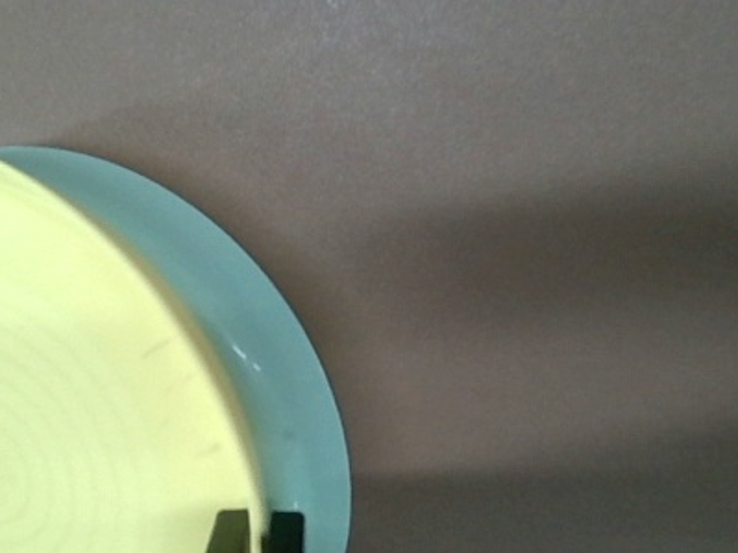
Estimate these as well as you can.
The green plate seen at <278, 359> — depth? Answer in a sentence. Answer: Along the camera's viewing axis, the green plate seen at <278, 359> is 18.1 centimetres out.
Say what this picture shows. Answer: It shows part of a yellow dish resting on a blue-green dish, with dark gripper tips at the bottom edge and an otherwise empty surface.
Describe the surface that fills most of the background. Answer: It is a plain, greyish-brown surface with some soft shadows across it.
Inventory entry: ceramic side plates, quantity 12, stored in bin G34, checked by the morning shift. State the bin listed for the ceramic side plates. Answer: The ceramic side plates are stored in bin G34.
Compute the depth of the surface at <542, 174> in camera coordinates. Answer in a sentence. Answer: The distance between the lens and the surface at <542, 174> is 15.8 centimetres.
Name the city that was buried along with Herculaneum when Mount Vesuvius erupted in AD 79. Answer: The city was Pompeii.
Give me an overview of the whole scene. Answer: A pale yellow round dish sits on top of a larger blue-green one, and both are cut off by the left edge of the view. Two dark gripper tips show at the bottom, near the rim of the yellow dish. The rest of the view is a bare greyish-brown surface with shadows on it.
